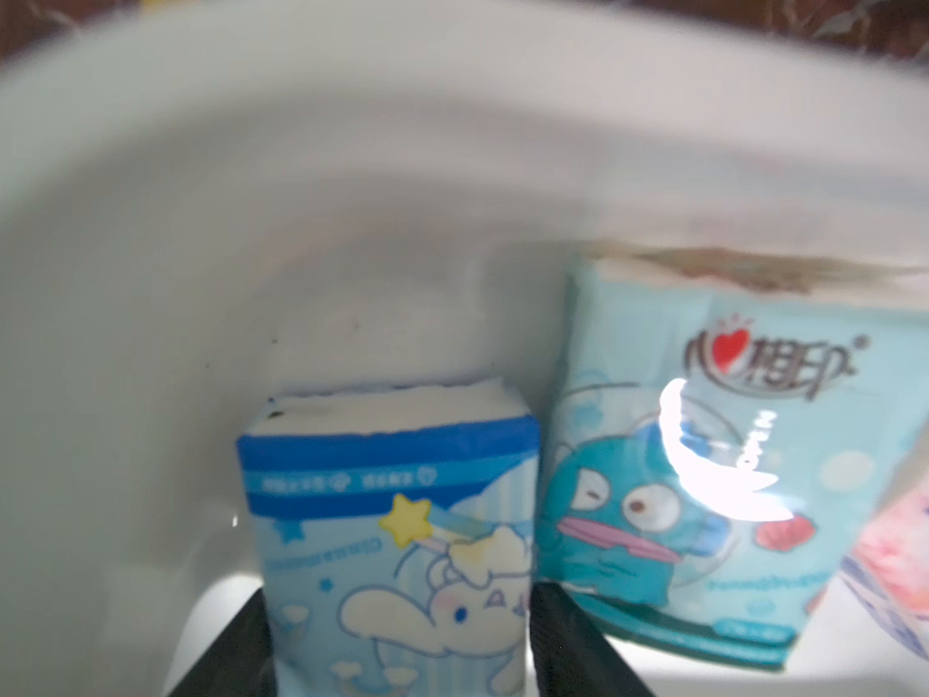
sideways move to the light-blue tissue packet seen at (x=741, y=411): Right: 2.2 inches.
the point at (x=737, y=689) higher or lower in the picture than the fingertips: Lower.
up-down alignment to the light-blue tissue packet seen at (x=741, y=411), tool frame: Up: 2.0 inches.
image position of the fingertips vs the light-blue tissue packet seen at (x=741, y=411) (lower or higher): Lower.
